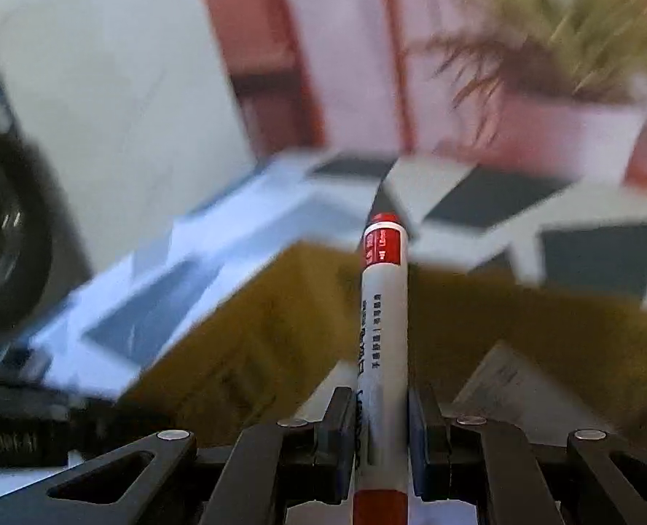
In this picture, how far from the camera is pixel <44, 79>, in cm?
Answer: 126.8 centimetres
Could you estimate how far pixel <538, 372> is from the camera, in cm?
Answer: 21.6 centimetres
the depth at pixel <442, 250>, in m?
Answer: 0.435 metres
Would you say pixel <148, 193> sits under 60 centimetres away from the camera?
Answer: no
